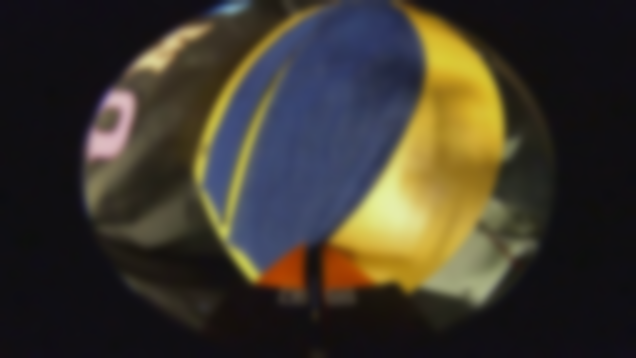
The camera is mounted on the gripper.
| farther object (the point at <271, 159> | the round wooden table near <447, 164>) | the point at <271, 159> |
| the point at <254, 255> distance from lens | 8.5 inches |
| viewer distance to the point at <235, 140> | 11.3 inches |
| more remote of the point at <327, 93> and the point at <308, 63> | the point at <308, 63> |
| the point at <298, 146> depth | 6.9 inches |
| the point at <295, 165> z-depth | 6.9 inches |
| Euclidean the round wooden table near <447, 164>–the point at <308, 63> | 9.5 inches |
